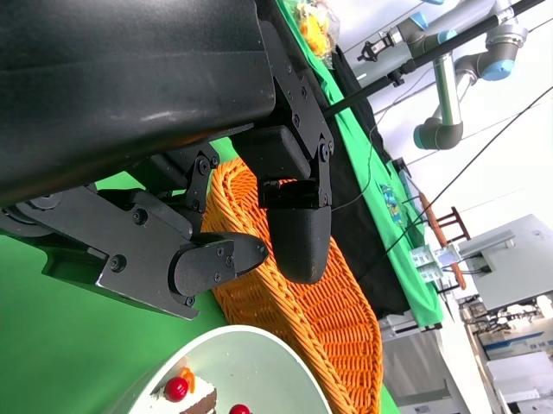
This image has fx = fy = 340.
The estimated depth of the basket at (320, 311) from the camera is 47 cm.
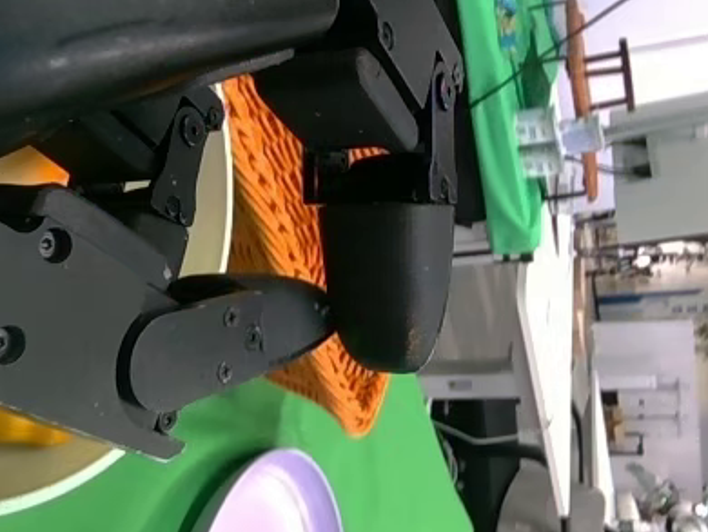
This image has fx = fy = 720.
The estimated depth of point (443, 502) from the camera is 86 cm.
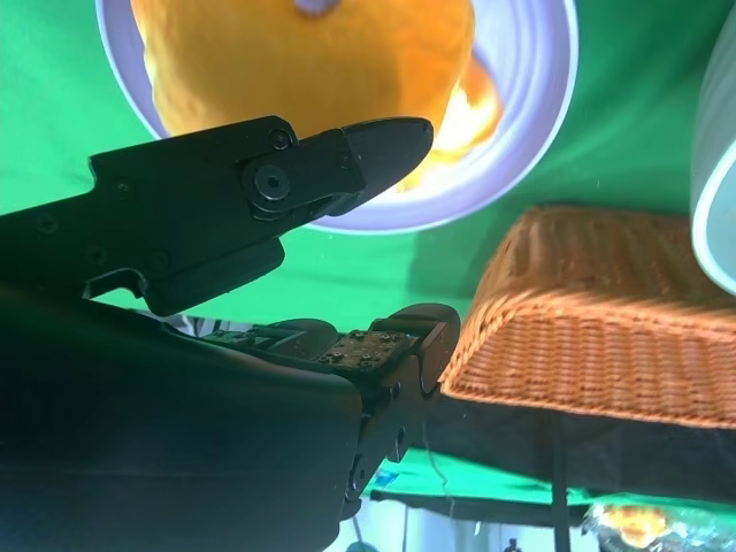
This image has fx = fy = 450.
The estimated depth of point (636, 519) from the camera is 85 cm.
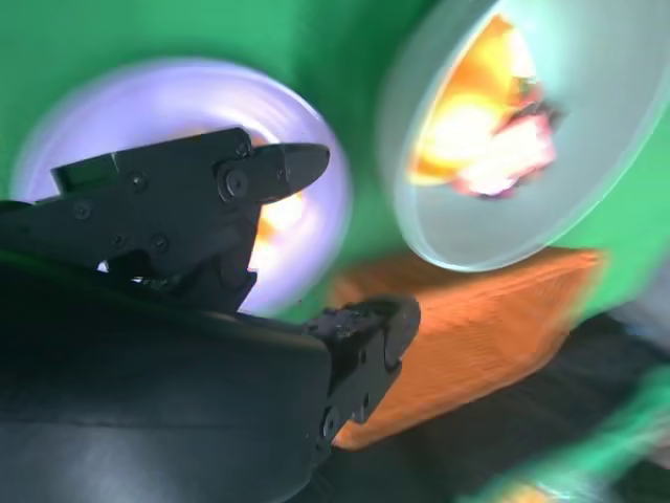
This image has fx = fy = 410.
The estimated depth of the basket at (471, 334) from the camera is 49 cm.
